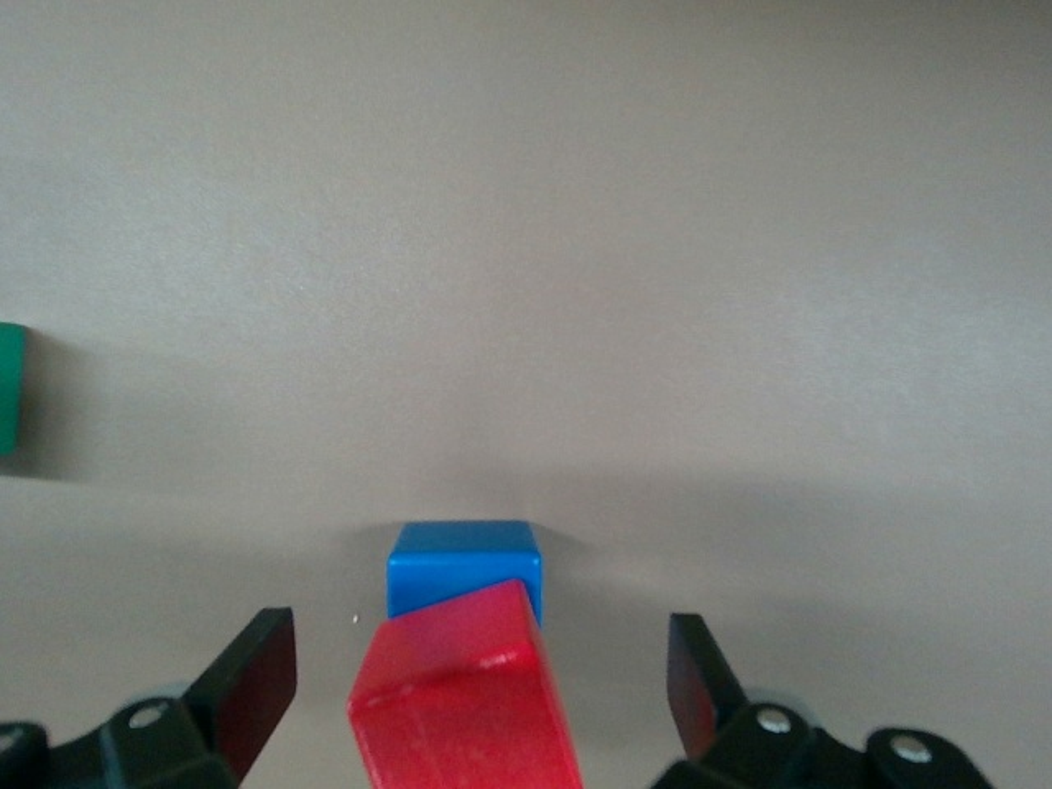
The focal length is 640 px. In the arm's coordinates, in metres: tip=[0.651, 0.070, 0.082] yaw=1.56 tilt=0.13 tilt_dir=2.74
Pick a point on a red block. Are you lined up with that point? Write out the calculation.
Red block: at (469, 699)
Where the gripper would land: (488, 626)
Offset right in the picture ≈ -0.005 m
Offset up in the picture ≈ -0.013 m
Picture right, in the arm's axes = (cos(yaw), sin(yaw)) = (cos(1.56), sin(1.56)) = (0.011, 1.000)
Picture up, in the arm's axes = (-sin(yaw), cos(yaw)) = (-1.000, 0.011)
Move = offset right × picture right + offset up × picture up = -0.005 × (0.011, 1.000) + (-0.013) × (-1.000, 0.011) = (0.013, -0.005) m
Target = tip + move = (0.651, 0.070) + (0.013, -0.005) = (0.664, 0.065) m
Distance to move = √(0.013² + (-0.005)²) = 0.014 m
Lined up (within 0.02 m)? 0.014 < 0.02, so yes
